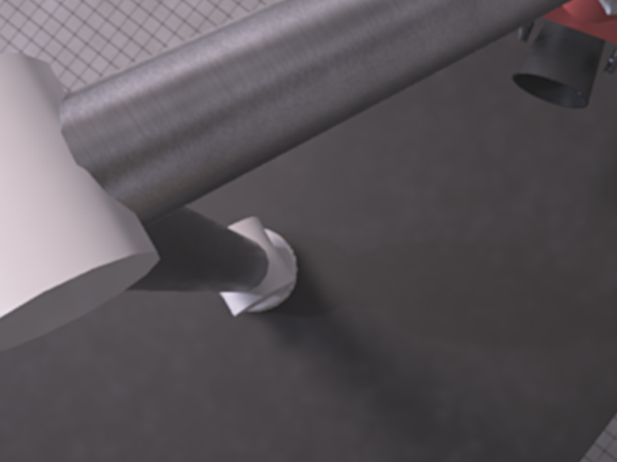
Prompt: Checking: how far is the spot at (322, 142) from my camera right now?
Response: Depth: 113.8 centimetres.

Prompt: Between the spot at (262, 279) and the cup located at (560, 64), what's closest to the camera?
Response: The cup located at (560, 64) is nearer the lens.

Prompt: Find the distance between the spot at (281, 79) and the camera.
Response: The spot at (281, 79) sits about 35.6 centimetres away.

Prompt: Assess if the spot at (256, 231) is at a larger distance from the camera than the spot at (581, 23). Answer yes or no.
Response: Yes.

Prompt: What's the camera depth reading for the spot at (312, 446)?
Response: About 109.4 centimetres.

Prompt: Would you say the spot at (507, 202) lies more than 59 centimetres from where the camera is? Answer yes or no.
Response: Yes.

